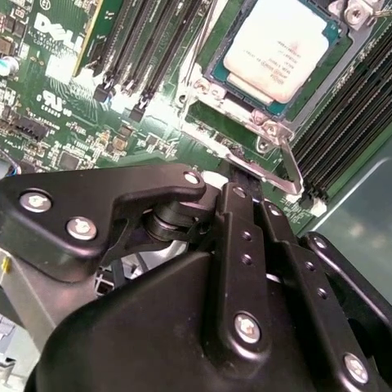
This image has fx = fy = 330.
Q1. How much greater is the camera distance to the point at column 366, row 141 than to the point at column 383, row 316? A rough figure will do.
A1. 10 cm

Q2. How much greater is the camera distance to the cpu at column 277, row 51 than to the point at column 275, row 228? A rough figure will do.
A2. 5 cm

Q3. How much greater is the camera distance to the point at column 179, row 56 than to the point at column 311, row 308? A rough figure will do.
A3. 10 cm

Q4. How much greater is the camera distance to the point at column 389, row 121 than to the point at column 379, row 313? A rough figure will do.
A4. 9 cm

